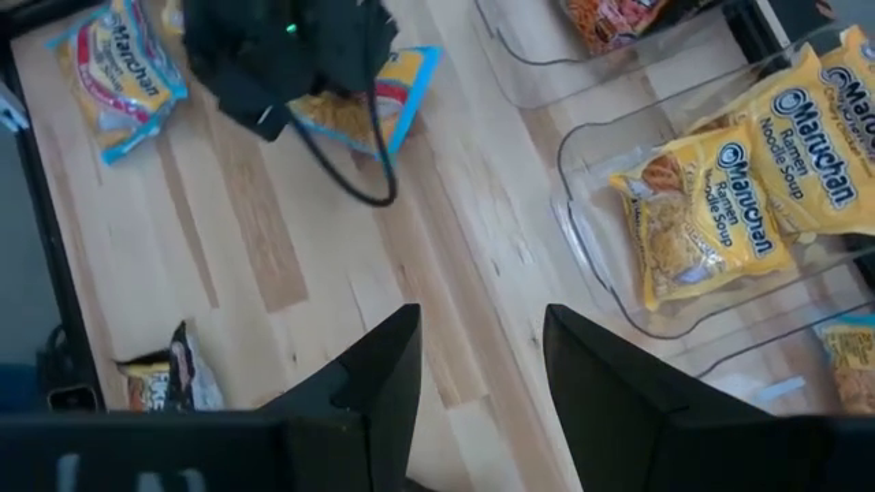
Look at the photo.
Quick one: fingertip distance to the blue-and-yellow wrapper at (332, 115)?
Around 35.4 cm.
